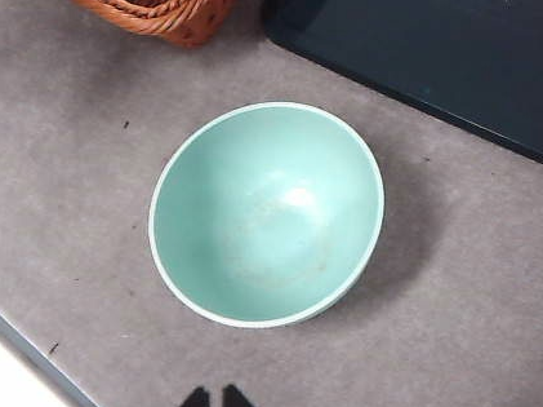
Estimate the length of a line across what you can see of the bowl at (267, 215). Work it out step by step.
Real size ≈ 11.5 cm
Opposite edges: (150, 215), (382, 215)
Size in pixels = 382 − 150 = 232 px
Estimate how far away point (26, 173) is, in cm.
41.7
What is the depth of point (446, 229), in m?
0.313
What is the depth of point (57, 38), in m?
0.448
